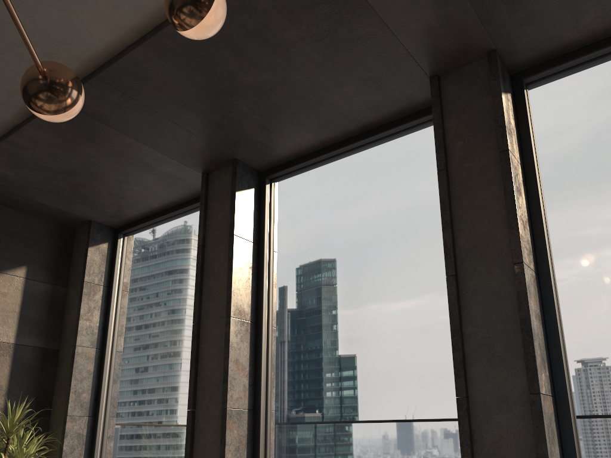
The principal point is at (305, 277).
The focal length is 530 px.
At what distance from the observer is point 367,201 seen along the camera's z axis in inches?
136

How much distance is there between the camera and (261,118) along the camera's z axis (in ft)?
11.3

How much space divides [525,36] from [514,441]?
2.02 meters

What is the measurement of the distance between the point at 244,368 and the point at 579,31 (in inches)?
109

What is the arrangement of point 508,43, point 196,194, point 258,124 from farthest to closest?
point 196,194 > point 258,124 > point 508,43

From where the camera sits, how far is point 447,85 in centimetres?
298

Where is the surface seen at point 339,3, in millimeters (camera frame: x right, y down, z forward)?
(164, -1310, 2517)

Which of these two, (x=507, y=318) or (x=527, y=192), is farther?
(x=527, y=192)

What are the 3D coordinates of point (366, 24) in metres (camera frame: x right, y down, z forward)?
(0.30, -1.27, 2.65)

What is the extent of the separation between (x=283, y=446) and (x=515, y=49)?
2.71m

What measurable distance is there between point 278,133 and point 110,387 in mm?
2748

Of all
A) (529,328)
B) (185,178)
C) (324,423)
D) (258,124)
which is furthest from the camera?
(185,178)

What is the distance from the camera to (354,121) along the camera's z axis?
11.3 feet

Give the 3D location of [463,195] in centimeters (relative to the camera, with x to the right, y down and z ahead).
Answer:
(83, -43, 276)

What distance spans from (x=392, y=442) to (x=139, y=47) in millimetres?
2560

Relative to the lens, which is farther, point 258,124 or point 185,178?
point 185,178

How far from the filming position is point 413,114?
335 centimetres

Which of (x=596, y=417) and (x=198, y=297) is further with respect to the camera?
(x=198, y=297)

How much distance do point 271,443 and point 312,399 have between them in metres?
0.43

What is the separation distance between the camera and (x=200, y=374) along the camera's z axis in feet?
12.0

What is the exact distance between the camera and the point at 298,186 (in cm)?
388

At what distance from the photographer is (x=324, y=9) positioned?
2.55m

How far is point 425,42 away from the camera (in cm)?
277
